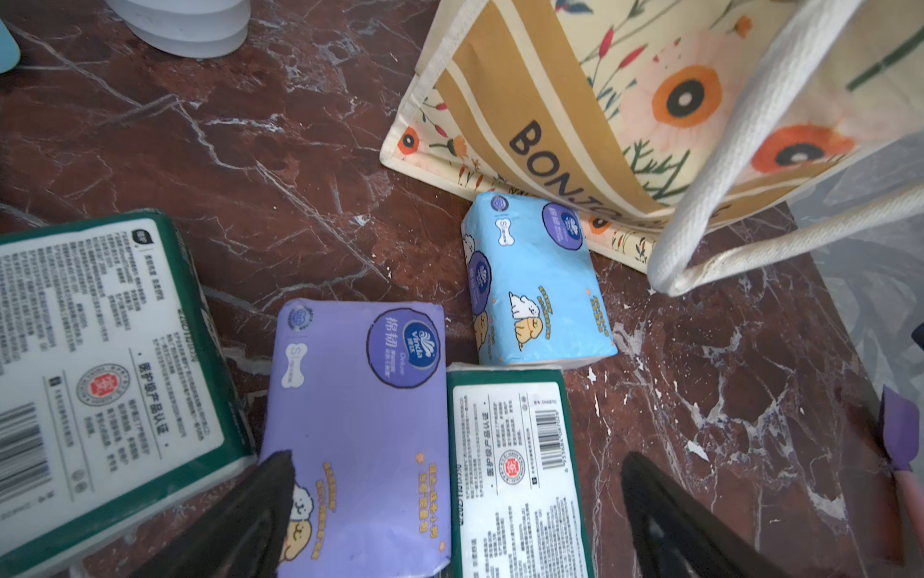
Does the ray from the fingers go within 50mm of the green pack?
No.
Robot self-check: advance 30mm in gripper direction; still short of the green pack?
Yes.
